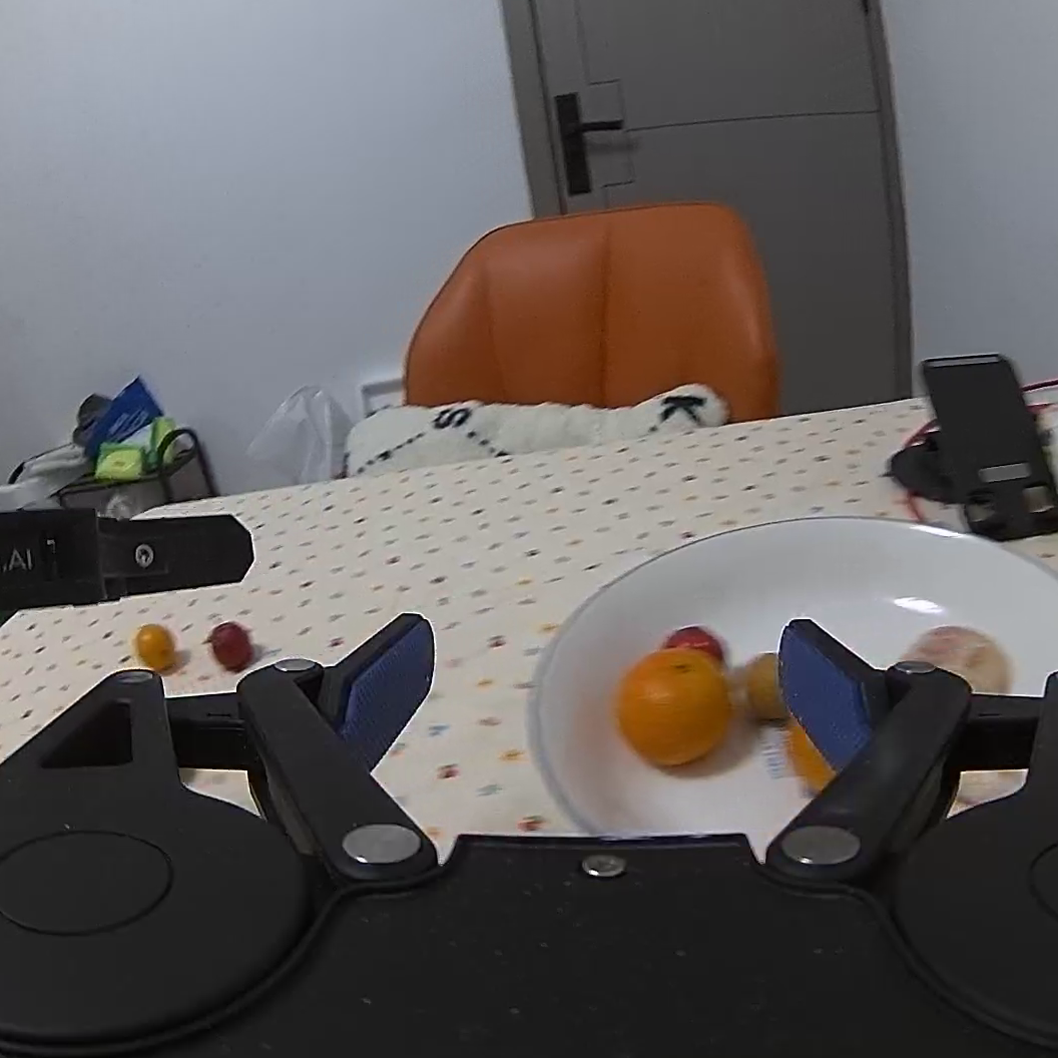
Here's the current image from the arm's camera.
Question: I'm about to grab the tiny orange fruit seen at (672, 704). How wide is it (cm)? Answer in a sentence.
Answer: It's about 3.8 cm across.

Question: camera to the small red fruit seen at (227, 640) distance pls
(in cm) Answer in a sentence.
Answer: I'd say 34.4 cm.

